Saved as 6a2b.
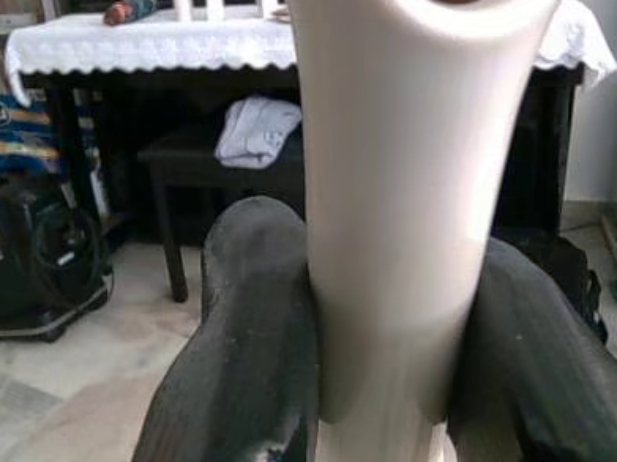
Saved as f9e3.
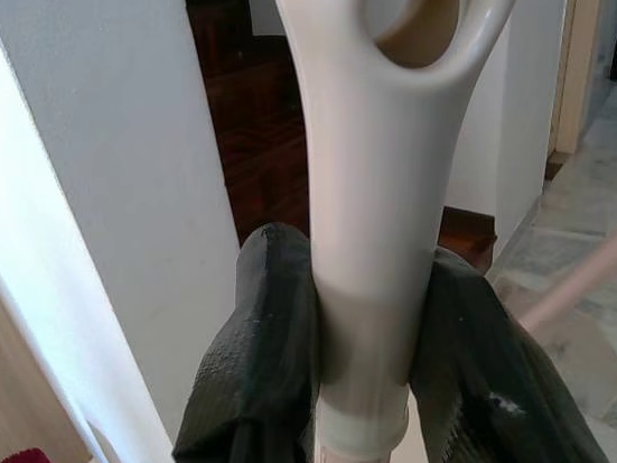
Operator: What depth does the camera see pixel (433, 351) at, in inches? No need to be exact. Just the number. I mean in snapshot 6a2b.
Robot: 3
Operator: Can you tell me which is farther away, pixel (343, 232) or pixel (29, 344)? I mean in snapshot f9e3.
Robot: pixel (29, 344)
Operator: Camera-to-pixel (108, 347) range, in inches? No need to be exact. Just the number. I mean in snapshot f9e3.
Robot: 18
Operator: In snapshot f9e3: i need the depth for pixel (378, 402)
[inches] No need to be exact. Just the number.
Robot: 3
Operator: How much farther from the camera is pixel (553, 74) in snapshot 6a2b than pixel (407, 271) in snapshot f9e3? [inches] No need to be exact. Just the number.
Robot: 46
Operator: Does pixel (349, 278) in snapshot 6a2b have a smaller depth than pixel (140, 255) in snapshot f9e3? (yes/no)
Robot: Yes
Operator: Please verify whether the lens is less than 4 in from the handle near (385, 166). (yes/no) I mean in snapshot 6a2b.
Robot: Yes
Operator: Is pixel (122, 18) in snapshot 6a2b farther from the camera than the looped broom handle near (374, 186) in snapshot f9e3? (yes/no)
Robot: Yes
